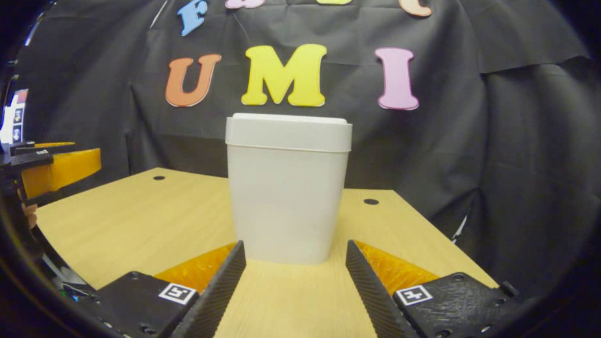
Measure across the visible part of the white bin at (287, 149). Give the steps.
True span ≈ 18.2 cm
Edge pixels: (229, 186), (342, 192)
Span in pixels = √((342 − 229)² + (192 − 186)²) = 113 px
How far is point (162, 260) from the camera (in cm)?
28.4
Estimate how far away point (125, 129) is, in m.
0.83
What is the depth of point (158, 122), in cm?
84.9
